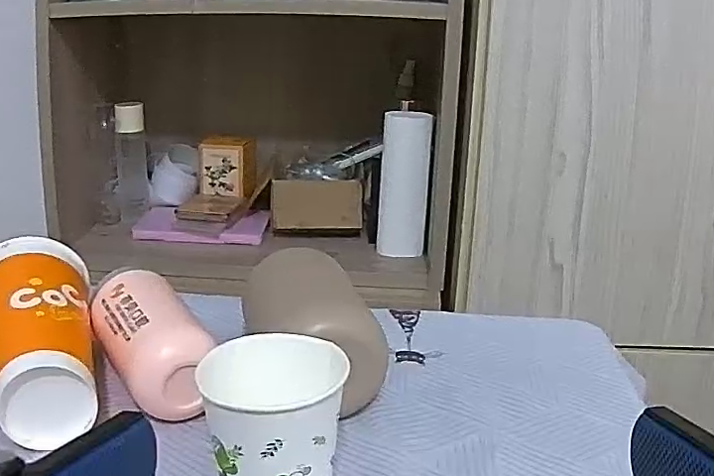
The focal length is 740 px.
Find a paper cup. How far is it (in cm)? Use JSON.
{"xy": [253, 371], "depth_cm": 35.1}
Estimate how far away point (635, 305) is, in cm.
80.9
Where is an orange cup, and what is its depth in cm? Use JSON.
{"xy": [28, 286], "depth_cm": 41.3}
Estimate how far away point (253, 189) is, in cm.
105.9
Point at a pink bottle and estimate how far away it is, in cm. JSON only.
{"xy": [154, 344], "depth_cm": 39.8}
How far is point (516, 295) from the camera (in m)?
0.806
